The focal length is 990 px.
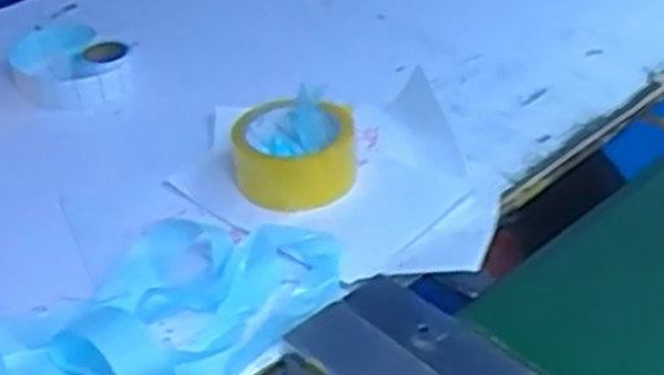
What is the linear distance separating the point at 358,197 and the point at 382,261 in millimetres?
132

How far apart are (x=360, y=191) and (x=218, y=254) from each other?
0.512 feet

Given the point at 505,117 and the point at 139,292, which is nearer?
the point at 139,292

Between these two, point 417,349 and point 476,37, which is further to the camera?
point 476,37

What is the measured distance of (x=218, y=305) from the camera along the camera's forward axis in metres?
0.704

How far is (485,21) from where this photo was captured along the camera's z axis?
3.549 feet

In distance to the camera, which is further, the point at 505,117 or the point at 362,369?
the point at 505,117

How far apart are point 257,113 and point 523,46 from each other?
319mm

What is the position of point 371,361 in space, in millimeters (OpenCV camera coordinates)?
(25, 110, 630)

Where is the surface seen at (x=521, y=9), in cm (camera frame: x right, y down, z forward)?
(21.0, -19.7, 108.1)

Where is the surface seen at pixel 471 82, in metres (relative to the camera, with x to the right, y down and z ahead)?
(0.134, -0.101, 0.945)

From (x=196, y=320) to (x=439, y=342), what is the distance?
0.569 ft

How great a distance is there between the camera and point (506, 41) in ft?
3.333

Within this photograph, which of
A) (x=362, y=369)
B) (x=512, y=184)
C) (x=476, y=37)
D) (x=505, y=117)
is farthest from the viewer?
(x=476, y=37)

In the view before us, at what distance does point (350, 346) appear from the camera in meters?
0.647

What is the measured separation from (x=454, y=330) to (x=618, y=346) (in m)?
0.192

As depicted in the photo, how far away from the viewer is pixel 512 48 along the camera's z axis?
3.259 feet

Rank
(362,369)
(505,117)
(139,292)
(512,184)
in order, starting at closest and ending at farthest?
(362,369), (139,292), (512,184), (505,117)

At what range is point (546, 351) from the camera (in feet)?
2.391

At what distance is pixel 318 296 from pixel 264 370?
0.199ft

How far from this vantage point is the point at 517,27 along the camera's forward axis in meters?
1.044

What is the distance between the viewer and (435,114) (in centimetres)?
90.7

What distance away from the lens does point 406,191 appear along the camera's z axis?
828 mm
